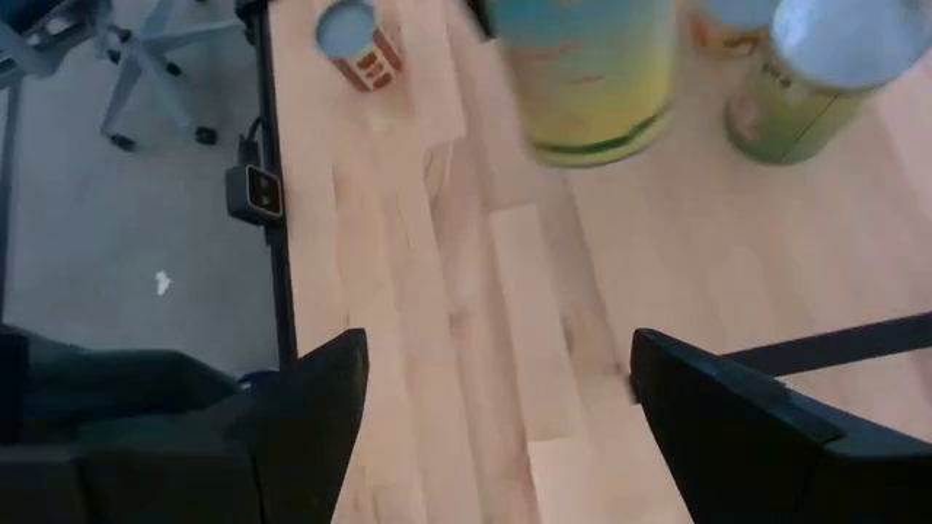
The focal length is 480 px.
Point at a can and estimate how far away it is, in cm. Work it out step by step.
Location: (357, 45)
Opposite edges: (330, 61), (383, 30)
Size in the image = √((383 − 330)² + (61 − 30)²) = 61 px
Actual size ≈ 5.4 cm
Depth = focal length × actual size ÷ size in the image = 480 × 5.4 ÷ 61 = 42.5 cm
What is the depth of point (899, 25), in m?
0.22
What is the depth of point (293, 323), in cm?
44.2
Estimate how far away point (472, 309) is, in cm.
39.7
